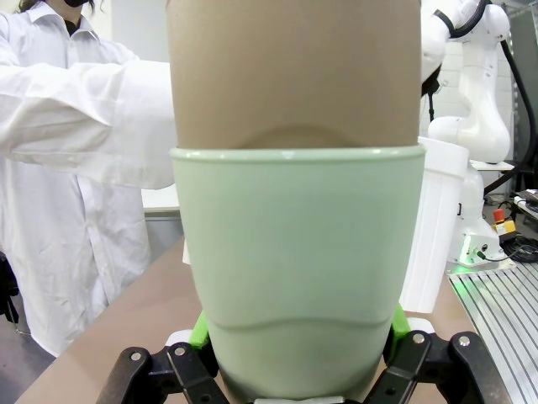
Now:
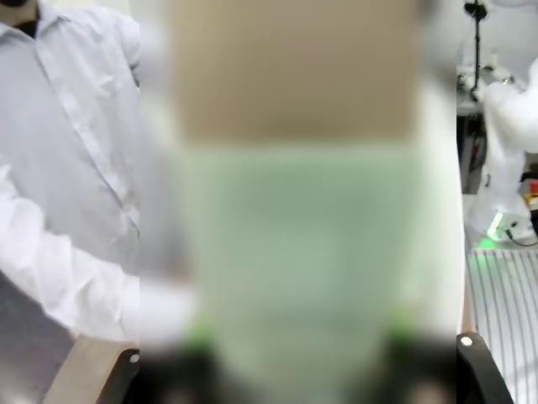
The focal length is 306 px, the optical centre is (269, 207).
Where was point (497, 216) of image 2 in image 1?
[466, 240]
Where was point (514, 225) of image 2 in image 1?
[484, 248]
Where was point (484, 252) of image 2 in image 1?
[459, 277]
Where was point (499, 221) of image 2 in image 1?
[469, 245]
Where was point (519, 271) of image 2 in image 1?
[499, 287]
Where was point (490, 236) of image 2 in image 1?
[462, 262]
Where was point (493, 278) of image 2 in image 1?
[473, 296]
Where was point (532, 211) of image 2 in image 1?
[500, 236]
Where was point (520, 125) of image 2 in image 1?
[473, 140]
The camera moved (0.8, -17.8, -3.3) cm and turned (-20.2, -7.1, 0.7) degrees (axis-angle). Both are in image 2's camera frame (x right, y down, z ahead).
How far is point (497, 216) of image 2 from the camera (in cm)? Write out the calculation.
Same point in image 1: (466, 240)
Lens distortion: too large to triangulate
Depth ≈ 65.5 cm
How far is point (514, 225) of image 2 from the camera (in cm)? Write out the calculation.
Same point in image 1: (484, 248)
Lens distortion: too large to triangulate
Depth ≈ 65.0 cm
